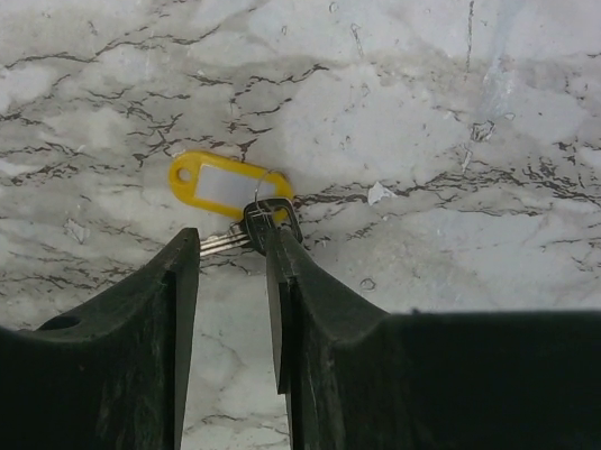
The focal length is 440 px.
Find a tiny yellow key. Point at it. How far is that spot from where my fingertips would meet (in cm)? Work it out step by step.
Where the fingertips would meet: pixel (232, 237), depth ≈ 14.9 cm
Tiny yellow key: pixel (209, 181), depth ≈ 17.3 cm
Ahead = object depth - fingertip depth = 17.3 - 14.9 = 2.4 cm
Right of the fingertips ≈ -1.0 cm
Down from the fingertips ≈ -1.9 cm
Distance = √(ahead² + right² + down²) = √(2.4² + (-1.0)² + (-1.9)²) = 3.2 cm
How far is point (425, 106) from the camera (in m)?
0.159
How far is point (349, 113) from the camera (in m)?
0.162
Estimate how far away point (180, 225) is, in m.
0.178
